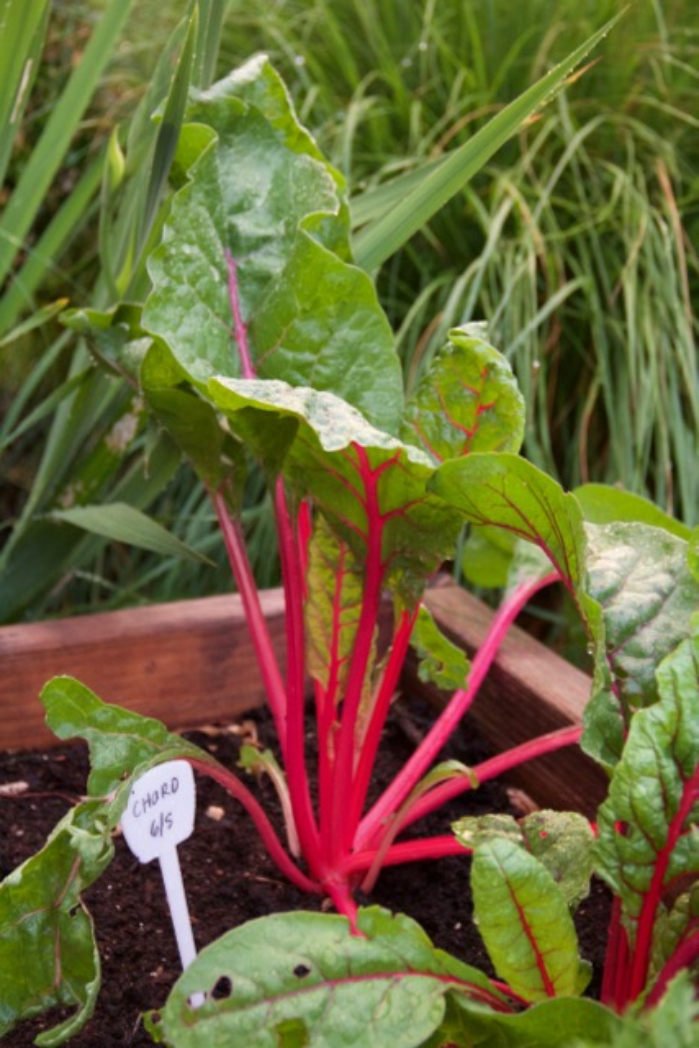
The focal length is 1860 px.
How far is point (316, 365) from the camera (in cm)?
85.7
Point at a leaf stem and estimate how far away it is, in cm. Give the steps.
Location: (295, 680)
Opposite edges: (279, 477), (315, 870)
Span in the image = √((315 − 279)² + (870 − 477)²) = 395 px
Physical span ≈ 18.9 cm
Depth = focal length × physical span ÷ span in the image = 1860 × 18.9 ÷ 395 = 89.0 cm
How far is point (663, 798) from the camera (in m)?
0.700
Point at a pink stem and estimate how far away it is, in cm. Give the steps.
Location: (356, 672)
Opposite edges: (333, 865), (365, 452)
Span in the image = √((365 − 333)² + (865 − 452)²) = 414 px
Physical span ≈ 19.6 cm
Depth = focal length × physical span ÷ span in the image = 1860 × 19.6 ÷ 414 = 88.1 cm
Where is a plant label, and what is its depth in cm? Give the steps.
Location: (161, 839)
Opposite edges: (157, 767), (193, 1002)
Span in the image = √((193 − 157)² + (1002 − 767)²) = 238 px
Physical span ≈ 10.0 cm
Depth = focal length × physical span ÷ span in the image = 1860 × 10.0 ÷ 238 = 78.2 cm
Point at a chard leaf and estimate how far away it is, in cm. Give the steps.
Location: (270, 257)
Opposite edges: (208, 94), (392, 431)
Span in the image = √((392 − 208)² + (431 − 94)²) = 384 px
Physical span ≈ 18.0 cm
Depth = focal length × physical span ÷ span in the image = 1860 × 18.0 ÷ 384 = 87.2 cm
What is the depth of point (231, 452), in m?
0.930
